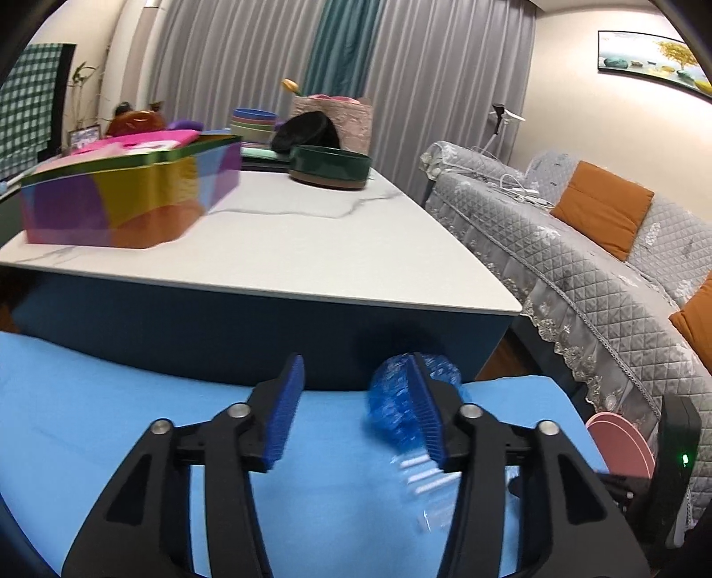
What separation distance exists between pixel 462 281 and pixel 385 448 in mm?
152

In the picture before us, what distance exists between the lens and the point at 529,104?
1514 millimetres

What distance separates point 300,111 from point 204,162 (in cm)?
49.6

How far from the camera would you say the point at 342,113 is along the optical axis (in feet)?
1.865

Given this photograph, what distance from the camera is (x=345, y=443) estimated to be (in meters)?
0.180

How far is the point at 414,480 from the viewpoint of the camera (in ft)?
0.527

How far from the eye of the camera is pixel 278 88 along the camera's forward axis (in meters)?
1.425

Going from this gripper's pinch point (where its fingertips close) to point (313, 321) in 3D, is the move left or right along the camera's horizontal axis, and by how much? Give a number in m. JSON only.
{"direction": "left", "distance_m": 0.028}

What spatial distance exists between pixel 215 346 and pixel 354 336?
101 mm

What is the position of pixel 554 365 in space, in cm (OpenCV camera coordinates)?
(56.6, 21.6, 61.1)

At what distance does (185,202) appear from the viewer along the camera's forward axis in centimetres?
18.9

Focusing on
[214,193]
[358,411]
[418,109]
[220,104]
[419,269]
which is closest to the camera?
[358,411]

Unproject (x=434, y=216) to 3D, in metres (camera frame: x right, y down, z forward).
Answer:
(0.428, -0.401, 1.418)

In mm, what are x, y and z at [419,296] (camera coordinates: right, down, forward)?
(44, 4, 188)

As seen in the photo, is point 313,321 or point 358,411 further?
point 358,411

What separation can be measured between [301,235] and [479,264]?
0.601ft

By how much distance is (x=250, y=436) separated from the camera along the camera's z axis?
0.217 feet

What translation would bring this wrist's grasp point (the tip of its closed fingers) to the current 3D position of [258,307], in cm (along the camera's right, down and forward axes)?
(-6.0, -2.4, 3.2)

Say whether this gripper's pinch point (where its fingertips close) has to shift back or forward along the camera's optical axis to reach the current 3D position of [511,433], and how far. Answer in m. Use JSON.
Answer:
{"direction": "back", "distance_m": 0.062}

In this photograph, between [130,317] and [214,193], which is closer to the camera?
[130,317]

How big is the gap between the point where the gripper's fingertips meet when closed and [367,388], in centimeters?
10.4

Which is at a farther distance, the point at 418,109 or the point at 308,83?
the point at 418,109

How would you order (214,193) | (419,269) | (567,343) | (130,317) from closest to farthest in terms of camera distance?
1. (130,317)
2. (419,269)
3. (214,193)
4. (567,343)

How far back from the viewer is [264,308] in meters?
0.164

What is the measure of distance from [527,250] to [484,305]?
2.414 feet

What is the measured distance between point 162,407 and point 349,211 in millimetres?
287

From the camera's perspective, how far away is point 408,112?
5.403ft
